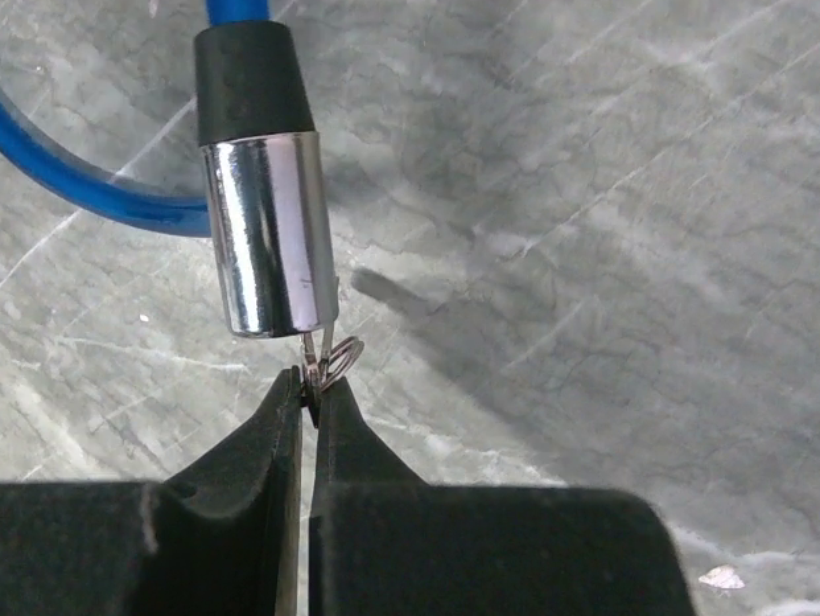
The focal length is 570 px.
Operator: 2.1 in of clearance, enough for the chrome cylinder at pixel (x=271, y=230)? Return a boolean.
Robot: true
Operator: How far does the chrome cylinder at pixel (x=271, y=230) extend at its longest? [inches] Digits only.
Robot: 1.5
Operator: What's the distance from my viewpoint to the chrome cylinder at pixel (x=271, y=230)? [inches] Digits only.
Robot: 4.4
